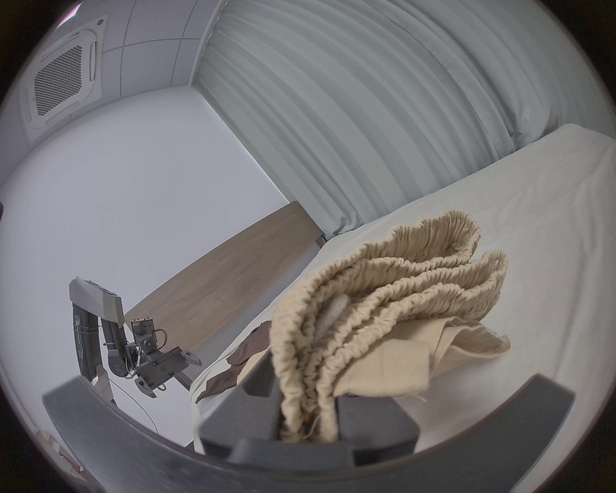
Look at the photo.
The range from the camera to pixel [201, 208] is 104.0 cm.
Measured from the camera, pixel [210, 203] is 108.8 cm away.
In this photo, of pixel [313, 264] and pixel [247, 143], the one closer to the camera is pixel [313, 264].
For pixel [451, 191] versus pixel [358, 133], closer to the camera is pixel [451, 191].
